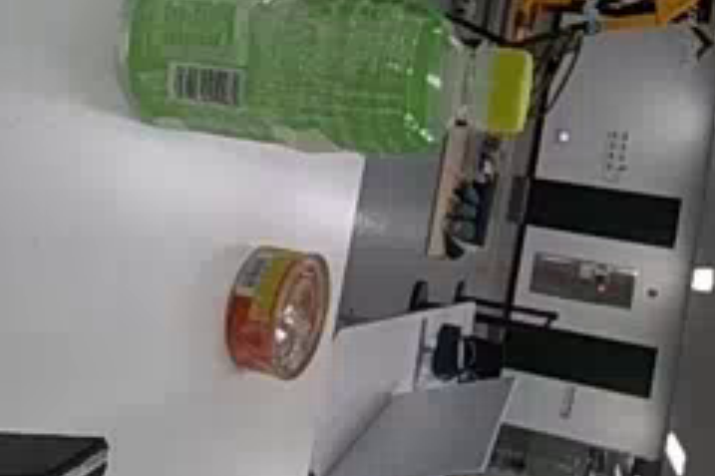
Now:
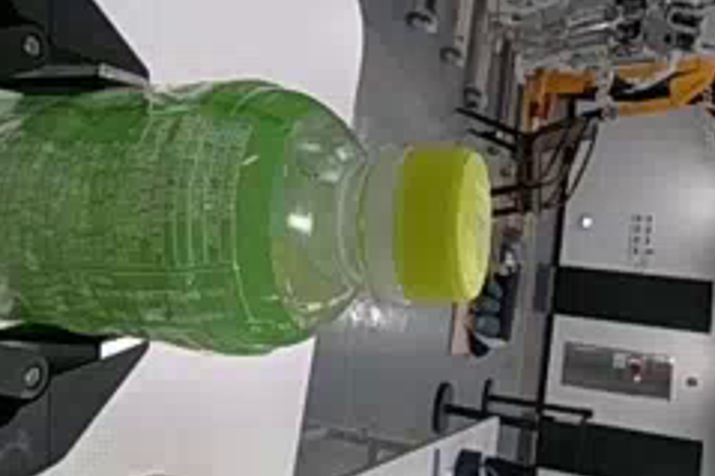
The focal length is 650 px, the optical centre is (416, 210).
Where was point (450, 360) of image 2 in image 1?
[426, 261]
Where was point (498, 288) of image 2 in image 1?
[475, 196]
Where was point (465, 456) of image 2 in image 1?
[447, 329]
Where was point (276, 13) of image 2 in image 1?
out of view
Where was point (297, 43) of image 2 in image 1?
out of view
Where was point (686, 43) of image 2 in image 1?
out of view
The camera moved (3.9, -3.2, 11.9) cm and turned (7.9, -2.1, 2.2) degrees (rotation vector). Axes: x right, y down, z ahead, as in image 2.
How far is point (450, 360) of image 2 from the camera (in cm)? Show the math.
Match in image 1: (426, 261)
Lens distortion: small
With the camera's turn undone = (426, 261) rotated by (-7.9, 2.1, -2.2) degrees = (454, 352)
Disparity in y = 352 - 360 = -8 px, too small to triangulate
Depth by eye ≈ 441.9 cm
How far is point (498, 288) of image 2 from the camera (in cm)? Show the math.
Match in image 1: (475, 196)
Lens distortion: small
With the camera's turn undone = (475, 196) rotated by (-7.9, 2.1, -2.2) degrees = (501, 283)
Disparity in y = 283 - 288 = -5 px, too small to triangulate
Depth by eye ≈ 495.2 cm
